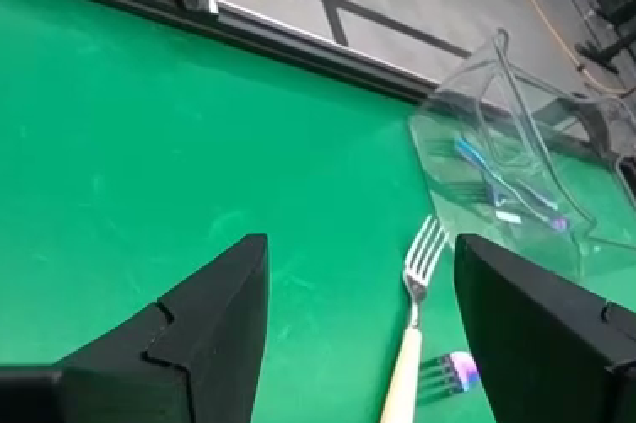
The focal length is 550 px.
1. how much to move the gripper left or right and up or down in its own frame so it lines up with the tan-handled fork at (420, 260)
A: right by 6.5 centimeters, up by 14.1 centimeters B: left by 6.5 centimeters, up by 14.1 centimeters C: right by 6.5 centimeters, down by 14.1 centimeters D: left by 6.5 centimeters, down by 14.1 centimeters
C
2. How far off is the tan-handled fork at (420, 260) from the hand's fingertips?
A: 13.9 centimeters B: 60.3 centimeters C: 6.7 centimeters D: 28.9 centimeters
D
